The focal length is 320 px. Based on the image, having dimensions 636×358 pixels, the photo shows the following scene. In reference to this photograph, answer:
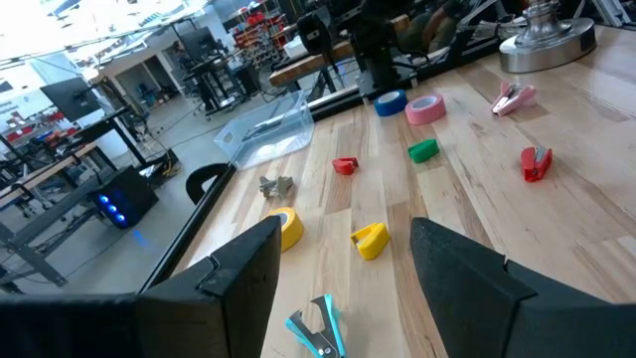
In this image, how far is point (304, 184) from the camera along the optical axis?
20.55 inches

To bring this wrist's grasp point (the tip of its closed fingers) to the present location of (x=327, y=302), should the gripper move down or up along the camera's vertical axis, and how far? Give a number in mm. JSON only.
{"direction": "down", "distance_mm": 84}

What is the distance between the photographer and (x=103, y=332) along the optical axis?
0.035 metres

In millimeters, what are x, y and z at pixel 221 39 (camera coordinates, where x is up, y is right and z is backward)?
(2204, -1532, -4949)

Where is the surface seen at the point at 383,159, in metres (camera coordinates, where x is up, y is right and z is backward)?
(0.033, 0.094, -0.483)

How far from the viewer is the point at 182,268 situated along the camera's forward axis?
0.465m

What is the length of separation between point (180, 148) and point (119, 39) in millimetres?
1743

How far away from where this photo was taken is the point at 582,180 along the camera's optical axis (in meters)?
0.293

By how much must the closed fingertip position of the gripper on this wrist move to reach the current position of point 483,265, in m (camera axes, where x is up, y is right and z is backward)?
(0.000, 0.026, 0.038)

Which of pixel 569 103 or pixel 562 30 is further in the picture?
pixel 562 30

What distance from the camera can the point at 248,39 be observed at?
501.7 cm

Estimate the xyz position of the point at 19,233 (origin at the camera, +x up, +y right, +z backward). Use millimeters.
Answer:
(-437, -2567, -2718)

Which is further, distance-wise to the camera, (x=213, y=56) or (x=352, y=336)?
(x=213, y=56)

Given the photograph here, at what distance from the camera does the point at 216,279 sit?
0.210 feet

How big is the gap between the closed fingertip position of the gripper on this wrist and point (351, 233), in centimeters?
26.7

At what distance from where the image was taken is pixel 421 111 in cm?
51.3

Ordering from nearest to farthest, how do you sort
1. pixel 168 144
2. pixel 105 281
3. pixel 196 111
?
pixel 105 281
pixel 168 144
pixel 196 111

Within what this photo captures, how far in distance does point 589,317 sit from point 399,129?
0.519 metres

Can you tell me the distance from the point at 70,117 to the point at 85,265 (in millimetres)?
1620

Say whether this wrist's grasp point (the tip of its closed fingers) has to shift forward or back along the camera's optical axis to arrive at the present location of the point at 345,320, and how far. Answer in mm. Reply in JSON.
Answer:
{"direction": "forward", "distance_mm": 168}

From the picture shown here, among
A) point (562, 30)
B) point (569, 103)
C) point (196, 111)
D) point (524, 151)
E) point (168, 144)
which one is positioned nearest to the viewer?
point (524, 151)

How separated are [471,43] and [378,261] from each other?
0.560 metres

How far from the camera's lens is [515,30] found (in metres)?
0.591

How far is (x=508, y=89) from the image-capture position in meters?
0.460

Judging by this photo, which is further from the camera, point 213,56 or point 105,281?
point 213,56

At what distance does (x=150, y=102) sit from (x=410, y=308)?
555.5 cm

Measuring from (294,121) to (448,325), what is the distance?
0.590 m
